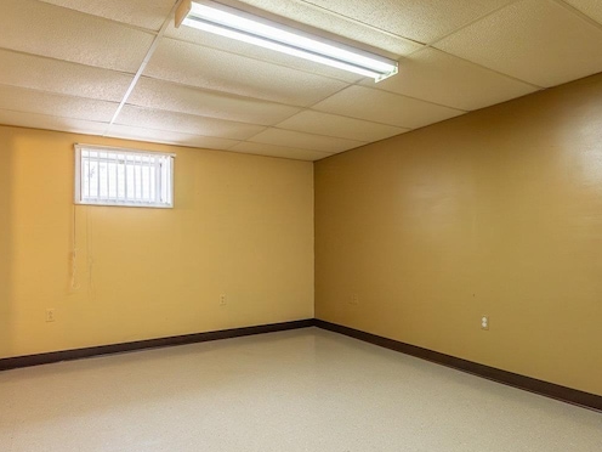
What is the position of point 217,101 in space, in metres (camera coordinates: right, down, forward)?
(-0.70, -1.06, 3.51)

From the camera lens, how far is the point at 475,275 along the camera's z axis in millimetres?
3778

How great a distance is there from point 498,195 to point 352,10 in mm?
2273

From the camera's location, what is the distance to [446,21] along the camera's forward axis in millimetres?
2216

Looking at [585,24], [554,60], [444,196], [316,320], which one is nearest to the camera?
[585,24]

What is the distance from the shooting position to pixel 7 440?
2644 millimetres

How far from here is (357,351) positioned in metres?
4.59

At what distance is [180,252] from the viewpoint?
509 centimetres

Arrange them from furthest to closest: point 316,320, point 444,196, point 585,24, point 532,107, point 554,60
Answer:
point 316,320, point 444,196, point 532,107, point 554,60, point 585,24

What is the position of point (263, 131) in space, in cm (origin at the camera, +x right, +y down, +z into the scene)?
(-40, -103, 450)

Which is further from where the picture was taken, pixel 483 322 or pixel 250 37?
pixel 483 322

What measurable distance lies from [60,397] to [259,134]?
10.2ft

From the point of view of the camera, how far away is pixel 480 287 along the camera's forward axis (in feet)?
12.2

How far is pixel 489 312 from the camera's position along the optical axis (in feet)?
11.9

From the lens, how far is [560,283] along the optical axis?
313 cm

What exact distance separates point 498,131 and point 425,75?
1.13 meters

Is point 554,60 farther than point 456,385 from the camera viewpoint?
No

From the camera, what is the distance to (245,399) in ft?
10.7

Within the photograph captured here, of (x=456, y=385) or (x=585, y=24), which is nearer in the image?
(x=585, y=24)

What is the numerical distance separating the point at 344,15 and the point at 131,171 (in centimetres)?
347

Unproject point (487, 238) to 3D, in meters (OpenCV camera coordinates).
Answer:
(1.72, 0.12, 3.69)

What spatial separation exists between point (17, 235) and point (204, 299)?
2.09m

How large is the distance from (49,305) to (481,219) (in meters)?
4.47
